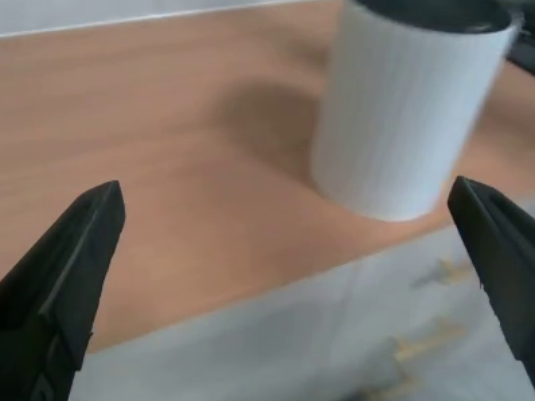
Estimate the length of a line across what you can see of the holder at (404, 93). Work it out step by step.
Real size: about 13.6 cm
Opposite edges: (332, 58), (472, 126)
Size in pixels = sqrt((472 - 332)^2 + (126 - 58)^2) = 156 px
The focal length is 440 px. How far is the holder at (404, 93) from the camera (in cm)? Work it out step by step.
Depth = focal length * real size / size in pixels = 440 * 13.6 / 156 = 38.4 cm
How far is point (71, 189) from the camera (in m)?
0.432
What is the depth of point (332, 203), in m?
0.451
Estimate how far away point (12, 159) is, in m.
0.455
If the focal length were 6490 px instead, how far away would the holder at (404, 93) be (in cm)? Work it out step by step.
Depth = focal length * real size / size in pixels = 6490 * 13.6 / 156 = 565.8 cm
